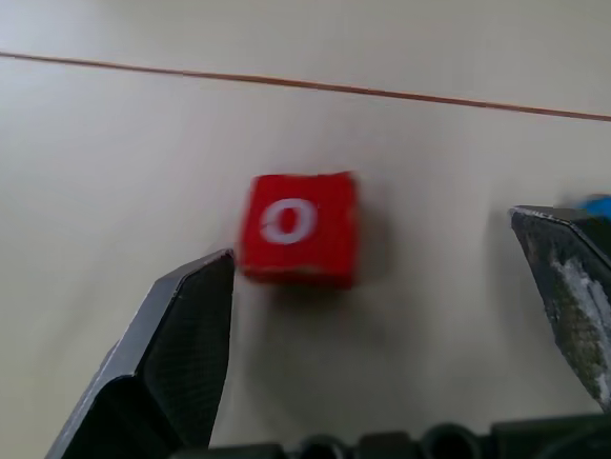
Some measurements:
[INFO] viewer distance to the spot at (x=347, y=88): 0.145 meters.
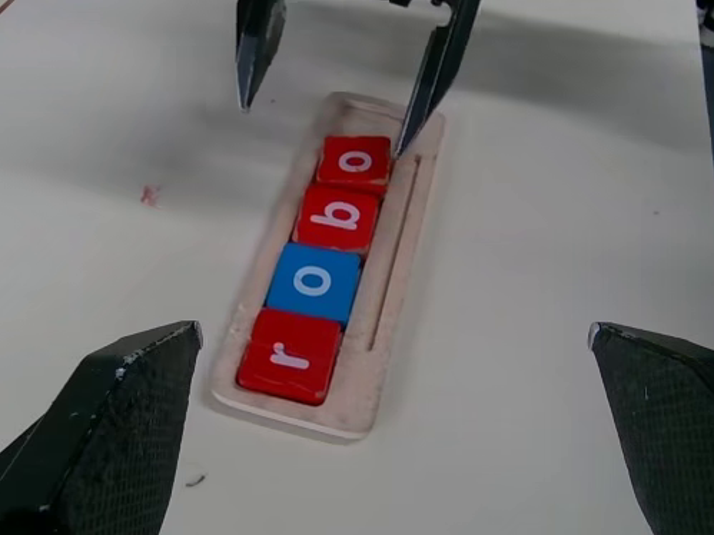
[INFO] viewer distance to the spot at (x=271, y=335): 0.199 meters.
